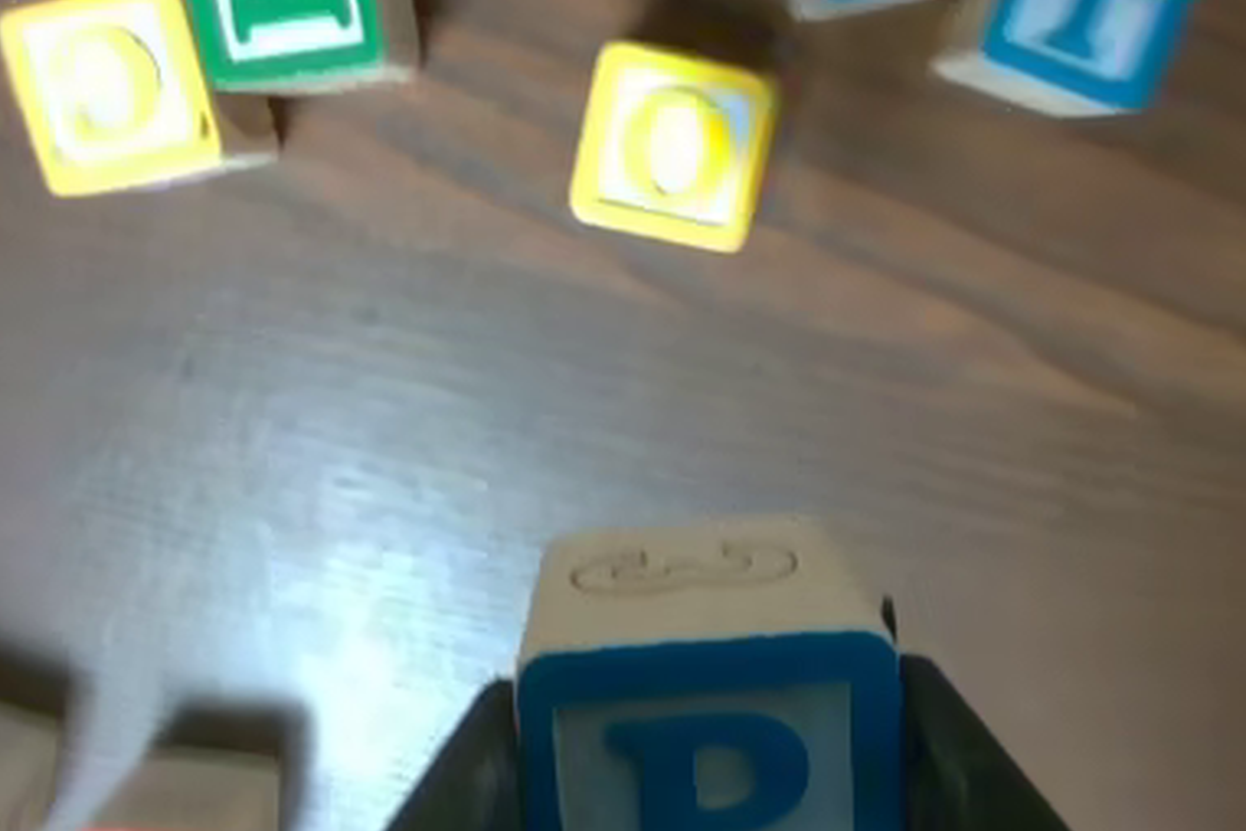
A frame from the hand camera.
From this photo, how wide is the yellow end cube at x=678, y=132? A rough figure will do. Say it as you would aloud. Answer: Three centimetres
So how far away from us is the yellow end cube at x=678, y=132 in this picture? A rough figure will do. Say it as you would aloud. Answer: Eighteen centimetres
